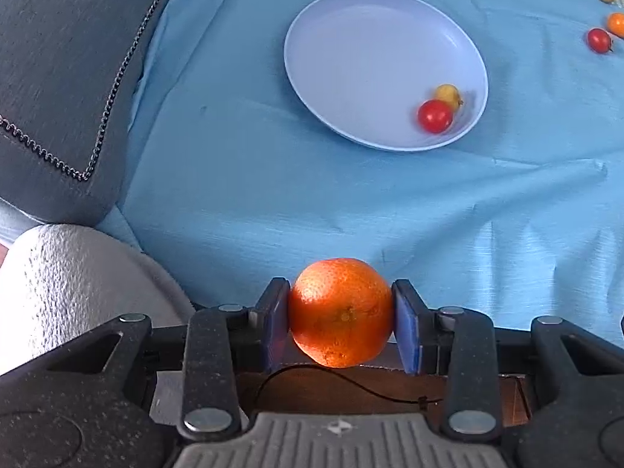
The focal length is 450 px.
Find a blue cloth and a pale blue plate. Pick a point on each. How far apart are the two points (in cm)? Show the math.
Blue cloth: at (595, 171), depth ≈ 39.3 cm
Pale blue plate: at (367, 56), depth ≈ 42.2 cm
Gap across the image ≈ 25.1 cm
Depth gap = 42.2 - 39.3 = 2.9 cm
Straight-line distance = sqrt(gap across the image^2 + depth gap^2) = sqrt(25.1^2 + 2.9^2) = 25.3 cm
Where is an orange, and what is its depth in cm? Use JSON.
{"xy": [340, 304], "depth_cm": 13.5}
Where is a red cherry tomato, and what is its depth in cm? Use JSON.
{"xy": [434, 113], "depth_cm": 38.5}
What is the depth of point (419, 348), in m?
0.10
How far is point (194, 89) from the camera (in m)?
0.38
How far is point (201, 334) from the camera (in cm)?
9.1
